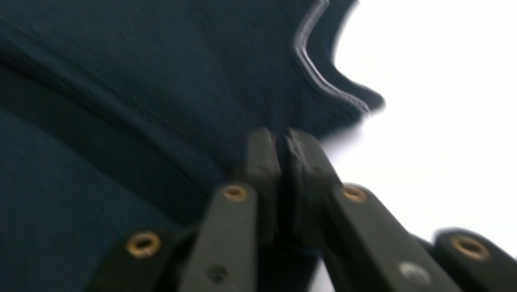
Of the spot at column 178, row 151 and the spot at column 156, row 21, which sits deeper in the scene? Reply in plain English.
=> When the spot at column 178, row 151 and the spot at column 156, row 21 are compared by camera distance, the farther is the spot at column 156, row 21.
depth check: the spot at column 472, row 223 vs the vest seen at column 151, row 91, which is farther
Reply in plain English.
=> Of the spot at column 472, row 223 and the vest seen at column 151, row 91, the camera is farther from the vest seen at column 151, row 91.
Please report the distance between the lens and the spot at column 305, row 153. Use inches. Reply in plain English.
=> Relative to the camera, the spot at column 305, row 153 sits at a depth of 3.6 inches.
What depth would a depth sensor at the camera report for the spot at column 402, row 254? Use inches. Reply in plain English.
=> In camera coordinates, the spot at column 402, row 254 has a depth of 2.0 inches.
